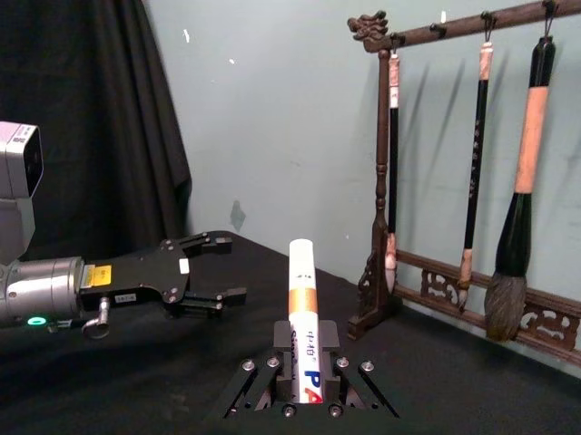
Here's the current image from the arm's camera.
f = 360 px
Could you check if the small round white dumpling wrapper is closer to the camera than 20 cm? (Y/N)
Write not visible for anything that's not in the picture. not visible
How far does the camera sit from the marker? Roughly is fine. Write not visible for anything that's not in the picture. 15 cm
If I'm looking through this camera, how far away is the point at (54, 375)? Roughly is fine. 40 cm
